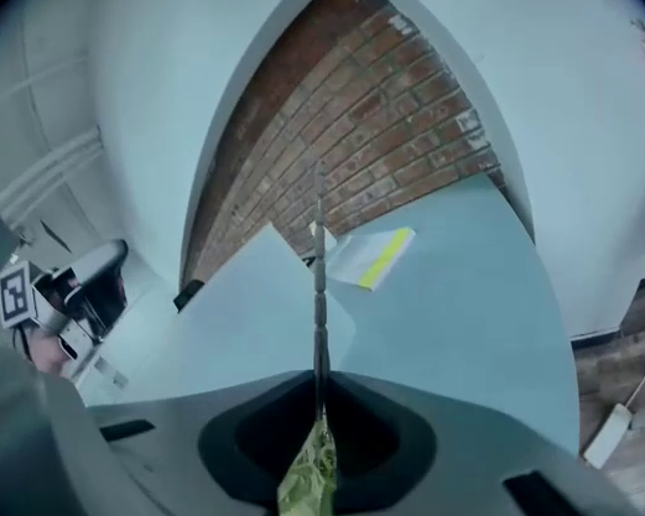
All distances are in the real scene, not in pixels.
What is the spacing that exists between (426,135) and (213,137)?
29.81 inches

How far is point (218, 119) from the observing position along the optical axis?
54.5 cm

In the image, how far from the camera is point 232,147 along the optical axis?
72.5cm

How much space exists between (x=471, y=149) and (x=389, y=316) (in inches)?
19.80

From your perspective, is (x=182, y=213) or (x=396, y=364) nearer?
(x=396, y=364)

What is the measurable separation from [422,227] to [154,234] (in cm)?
247.4

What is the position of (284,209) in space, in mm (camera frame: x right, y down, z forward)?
(-178, -226, 854)

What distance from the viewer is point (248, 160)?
0.74 m

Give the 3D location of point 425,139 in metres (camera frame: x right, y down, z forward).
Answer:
(0.283, -0.336, 0.438)

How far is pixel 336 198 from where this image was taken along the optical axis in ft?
2.30

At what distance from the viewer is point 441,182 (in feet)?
1.62

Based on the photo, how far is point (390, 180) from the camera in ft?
1.85

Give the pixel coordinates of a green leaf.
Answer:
(308, 493)

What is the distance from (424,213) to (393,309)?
311 mm

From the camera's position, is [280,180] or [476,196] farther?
[280,180]

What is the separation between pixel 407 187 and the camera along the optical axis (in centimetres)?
55.4

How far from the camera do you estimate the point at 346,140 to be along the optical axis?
0.54 meters

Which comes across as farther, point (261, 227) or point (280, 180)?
point (261, 227)
